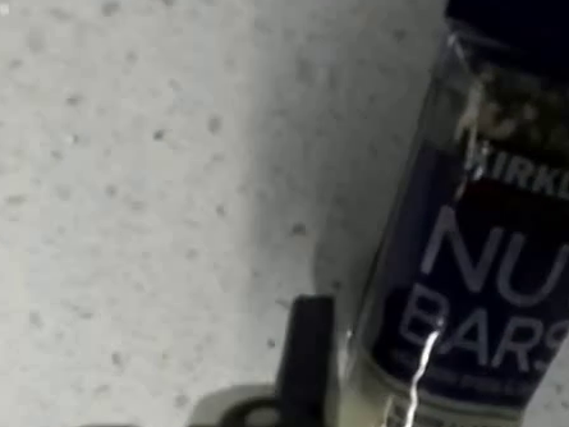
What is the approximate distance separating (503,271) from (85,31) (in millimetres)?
74

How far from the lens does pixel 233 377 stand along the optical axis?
17.4 centimetres

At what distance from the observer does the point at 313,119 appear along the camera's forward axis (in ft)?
0.500

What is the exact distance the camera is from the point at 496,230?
0.141m

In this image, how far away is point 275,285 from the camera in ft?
0.544

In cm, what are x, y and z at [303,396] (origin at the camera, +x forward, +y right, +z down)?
(12.5, 0.3, 2.5)

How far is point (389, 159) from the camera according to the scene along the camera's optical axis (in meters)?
0.156

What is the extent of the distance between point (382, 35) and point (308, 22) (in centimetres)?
1.2

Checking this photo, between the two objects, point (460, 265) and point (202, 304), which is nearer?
point (460, 265)

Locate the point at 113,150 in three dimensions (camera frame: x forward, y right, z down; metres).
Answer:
(0.153, -0.027, -0.010)

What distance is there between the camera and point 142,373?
6.80 inches

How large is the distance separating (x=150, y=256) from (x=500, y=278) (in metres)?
0.059

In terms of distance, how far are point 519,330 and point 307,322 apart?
35mm

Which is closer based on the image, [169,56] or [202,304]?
[169,56]

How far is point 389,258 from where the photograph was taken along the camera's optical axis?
154 millimetres

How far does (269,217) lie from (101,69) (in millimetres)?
36

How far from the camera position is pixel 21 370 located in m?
0.171

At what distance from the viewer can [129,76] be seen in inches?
5.82

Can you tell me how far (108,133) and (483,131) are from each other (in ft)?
0.194

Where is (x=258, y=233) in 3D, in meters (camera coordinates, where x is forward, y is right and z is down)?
(0.161, -0.004, 0.003)
